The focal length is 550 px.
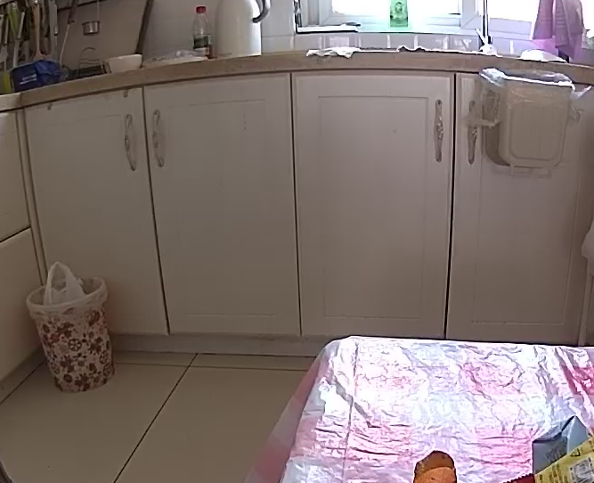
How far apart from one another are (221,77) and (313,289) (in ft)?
1.880

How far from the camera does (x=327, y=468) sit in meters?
0.396

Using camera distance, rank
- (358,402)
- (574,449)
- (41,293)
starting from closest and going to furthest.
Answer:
(574,449) → (358,402) → (41,293)

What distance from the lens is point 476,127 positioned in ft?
3.927

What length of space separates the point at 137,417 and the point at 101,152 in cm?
67.5

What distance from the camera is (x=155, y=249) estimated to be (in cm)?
141.5

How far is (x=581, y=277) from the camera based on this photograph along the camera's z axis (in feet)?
3.986

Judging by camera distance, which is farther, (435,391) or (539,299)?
(539,299)

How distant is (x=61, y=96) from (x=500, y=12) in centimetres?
138.8

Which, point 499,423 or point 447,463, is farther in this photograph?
point 499,423

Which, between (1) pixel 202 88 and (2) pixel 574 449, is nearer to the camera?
(2) pixel 574 449

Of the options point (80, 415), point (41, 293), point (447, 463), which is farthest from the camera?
point (41, 293)

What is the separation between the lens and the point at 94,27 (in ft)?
5.498

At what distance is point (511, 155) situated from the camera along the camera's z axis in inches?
43.23

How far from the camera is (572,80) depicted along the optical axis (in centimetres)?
112.1

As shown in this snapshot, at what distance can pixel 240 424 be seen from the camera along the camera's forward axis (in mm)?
1182

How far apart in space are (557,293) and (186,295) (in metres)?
0.956

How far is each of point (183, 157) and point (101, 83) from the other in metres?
0.300

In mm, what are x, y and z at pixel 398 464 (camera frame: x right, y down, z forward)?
(79, 172, 396)

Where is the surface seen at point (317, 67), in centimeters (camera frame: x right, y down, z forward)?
(4.3, -40.6, 123.2)

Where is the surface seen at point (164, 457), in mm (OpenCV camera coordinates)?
(-286, 445, 1070)

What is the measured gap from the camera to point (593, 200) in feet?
3.812

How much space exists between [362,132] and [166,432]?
82.0 centimetres
